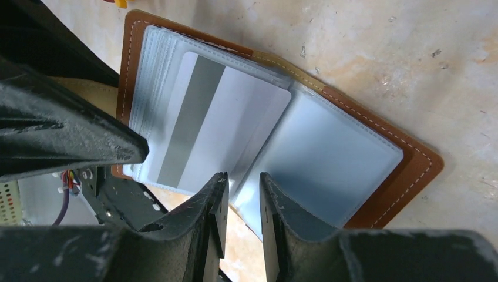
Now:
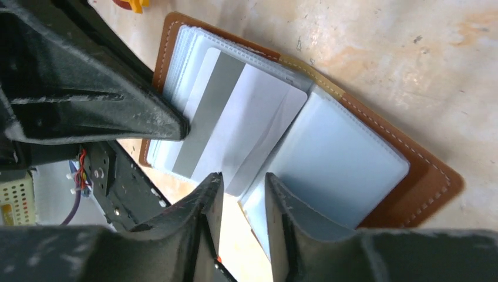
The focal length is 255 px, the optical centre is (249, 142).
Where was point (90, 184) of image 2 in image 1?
[78, 184]
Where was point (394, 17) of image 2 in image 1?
[411, 27]
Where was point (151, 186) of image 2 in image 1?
[143, 189]
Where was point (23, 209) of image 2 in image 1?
[9, 205]
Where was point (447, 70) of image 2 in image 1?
[468, 89]
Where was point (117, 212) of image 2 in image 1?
[108, 214]
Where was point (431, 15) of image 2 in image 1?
[453, 27]
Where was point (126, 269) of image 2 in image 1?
on the gripper
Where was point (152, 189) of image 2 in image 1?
[145, 192]
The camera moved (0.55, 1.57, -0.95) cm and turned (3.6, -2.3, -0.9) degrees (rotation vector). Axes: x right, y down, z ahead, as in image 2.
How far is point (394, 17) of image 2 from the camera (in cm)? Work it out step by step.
Same point in image 1: (411, 27)
Lens distortion: small
With the camera's turn undone = (411, 27) rotated by (-3.6, 2.3, 0.9) degrees = (423, 46)
Disparity in x = 423 - 394 = 29 px
Pixels from centre = 423 - 249 = 174 px
Depth = (focal length × move right - pixels from centre × move ahead) / disparity = (255 × 0.55 - 174 × (-0.95)) / 29 = (140.25 - (-165.3)) / 29 = 305.55 / 29 = 10.5 cm
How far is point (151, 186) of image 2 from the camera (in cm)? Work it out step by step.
Same point in image 1: (143, 189)
Lens distortion: small
With the camera's turn undone = (143, 189) rotated by (-3.6, 2.3, 0.9) degrees = (153, 203)
Disparity in y = 203 - 186 = 17 px
Pixels from centre = 203 - 142 = 61 px
Depth = (focal length × move down - pixels from centre × move ahead) / disparity = (255 × 1.57 - 61 × (-0.95)) / 17 = (400.35 - (-57.95)) / 17 = 458.3 / 17 = 27.0 cm
